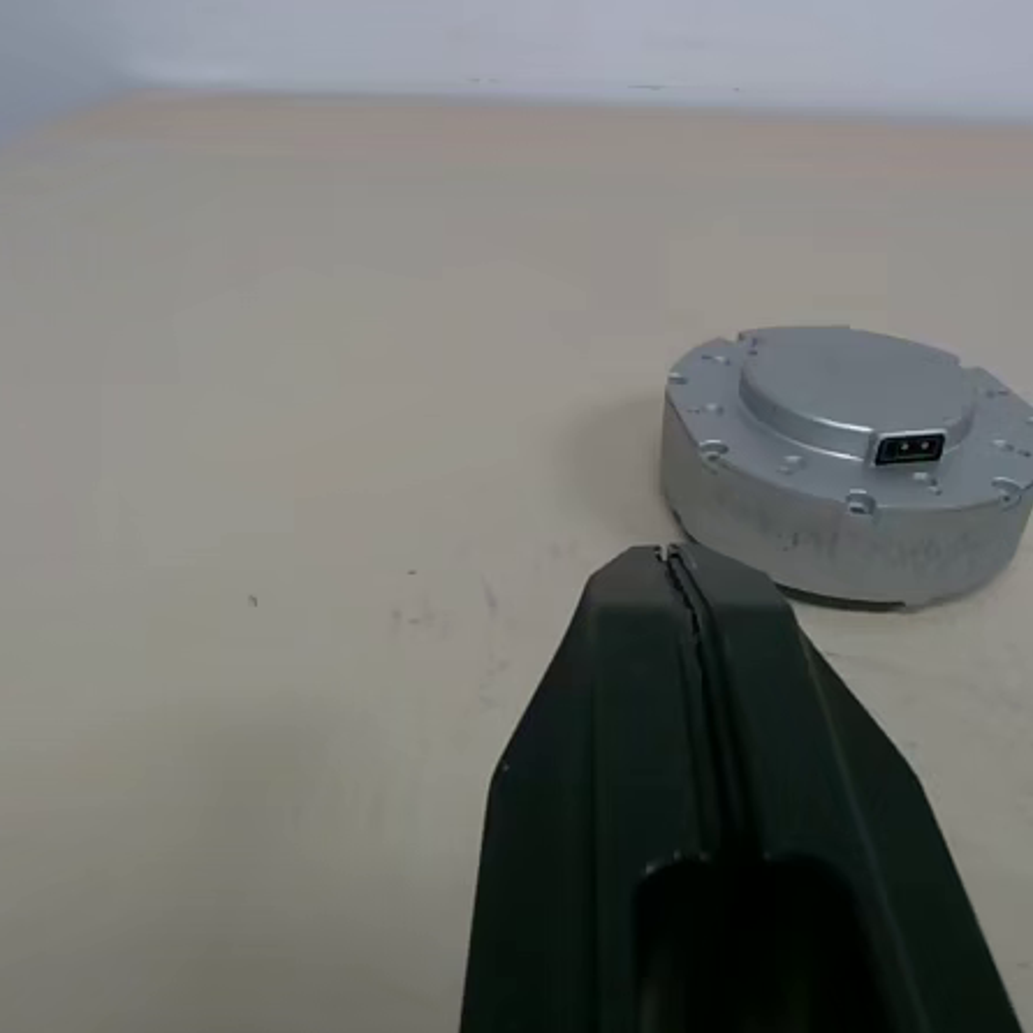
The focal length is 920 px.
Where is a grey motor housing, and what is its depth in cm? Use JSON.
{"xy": [860, 466], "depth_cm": 19.2}
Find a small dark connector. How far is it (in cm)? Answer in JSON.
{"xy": [906, 448], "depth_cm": 19.1}
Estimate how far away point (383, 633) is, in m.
0.18
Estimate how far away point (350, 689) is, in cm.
17.1
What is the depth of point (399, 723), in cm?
16.4
